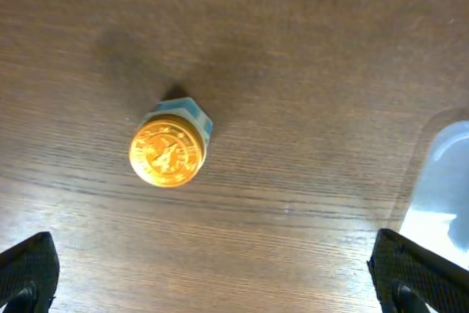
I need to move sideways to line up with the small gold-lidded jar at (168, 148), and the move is 0.025m left.
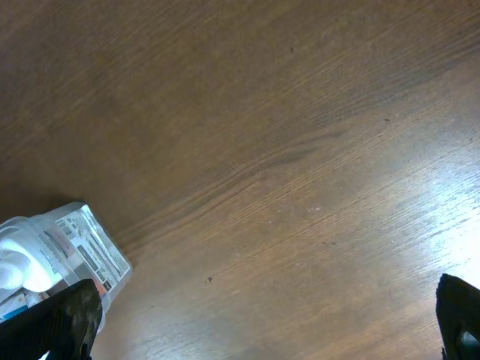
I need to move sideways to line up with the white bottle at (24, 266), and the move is 0.207m left.
